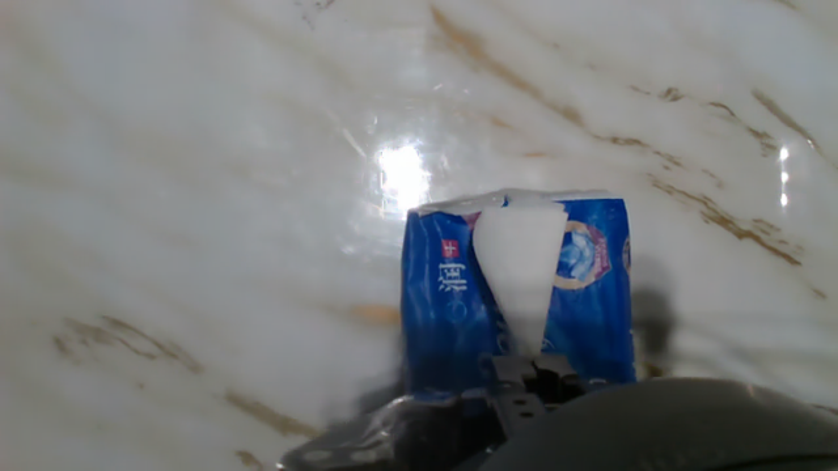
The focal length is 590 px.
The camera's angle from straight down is 2°.
